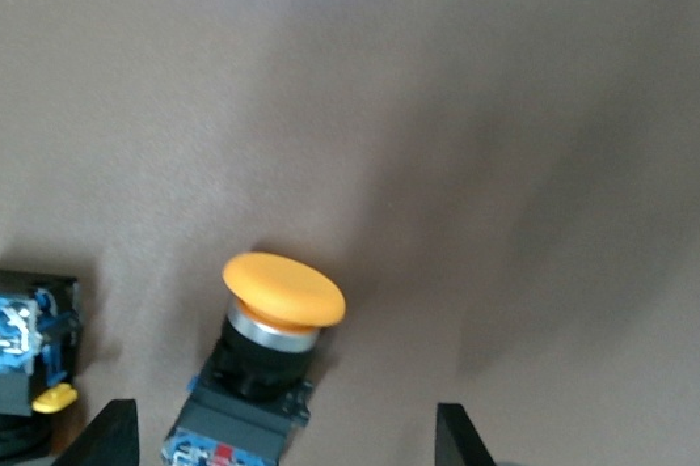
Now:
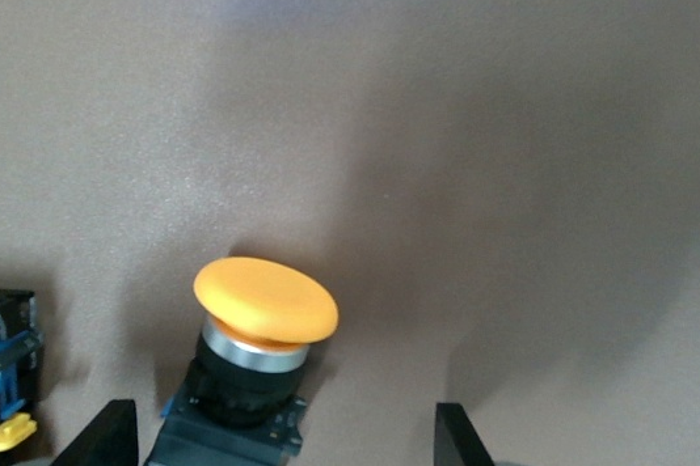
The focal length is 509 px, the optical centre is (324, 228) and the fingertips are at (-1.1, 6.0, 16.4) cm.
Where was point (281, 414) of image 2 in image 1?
[291, 392]
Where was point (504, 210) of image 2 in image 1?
[502, 214]
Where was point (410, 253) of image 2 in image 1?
[413, 253]
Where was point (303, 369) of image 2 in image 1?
[313, 353]
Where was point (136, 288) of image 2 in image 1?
[167, 278]
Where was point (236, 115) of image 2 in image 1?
[262, 130]
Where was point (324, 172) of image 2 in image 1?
[338, 181]
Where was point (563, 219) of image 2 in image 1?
[557, 220]
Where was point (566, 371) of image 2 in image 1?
[558, 351]
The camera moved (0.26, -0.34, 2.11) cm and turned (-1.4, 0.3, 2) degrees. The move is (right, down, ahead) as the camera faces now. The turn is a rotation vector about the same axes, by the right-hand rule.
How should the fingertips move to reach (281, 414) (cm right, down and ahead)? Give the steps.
In image 1: (291, 392)
Lens distortion: small
Corrected for the turn = (291, 392) rotated by (1.4, -0.3, -2) degrees = (294, 380)
Shift in y = 380 − 414 = -34 px
Pixels from centre = 380 − 228 = 152 px
Depth = (focal length × move down − pixels from centre × move ahead) ÷ shift = (509 × (-0.34) − 152 × 2.11) ÷ (-34) = (-173.06 − 320.72) ÷ (-34) = -493.78 ÷ (-34) = 14.5 cm
Right of the camera = (x − centre x) × depth ÷ focal length = (281 − 324) × 14.5 ÷ 509 = -1.2 cm
Down from the camera = (y − centre y) × depth ÷ focal length = (414 − 228) × 14.5 ÷ 509 = 5.3 cm
From the fingertips = (right, down, depth) − fingertips = (-1.2, 5.3, 14.5) − (-1.1, 6.0, 16.4) = (-0.1, -0.7, -1.9) cm
Would the fingertips close on that exact spot? yes
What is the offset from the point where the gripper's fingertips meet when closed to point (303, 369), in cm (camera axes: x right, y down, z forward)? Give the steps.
In image 1: (313, 353)
Lens distortion: small
Corrected for the turn = (313, 353) rotated by (1.4, -0.3, -2) degrees = (315, 340)
Shift in y = 340 − 369 = -29 px
Pixels from centre = 340 − 228 = 112 px
Depth = (focal length × move down − pixels from centre × move ahead) ÷ shift = (509 × (-0.34) − 112 × 2.11) ÷ (-29) = (-173.06 − 236.32) ÷ (-29) = -409.38 ÷ (-29) = 14.1 cm
Right of the camera = (x − centre x) × depth ÷ focal length = (303 − 324) × 14.1 ÷ 509 = -0.6 cm
Down from the camera = (y − centre y) × depth ÷ focal length = (369 − 228) × 14.1 ÷ 509 = 3.9 cm
From the fingertips = (right, down, depth) − fingertips = (-0.6, 3.9, 14.1) − (-1.1, 6.0, 16.4) = (0.5, -2.1, -2.3) cm
Would the fingertips close on that exact spot? no
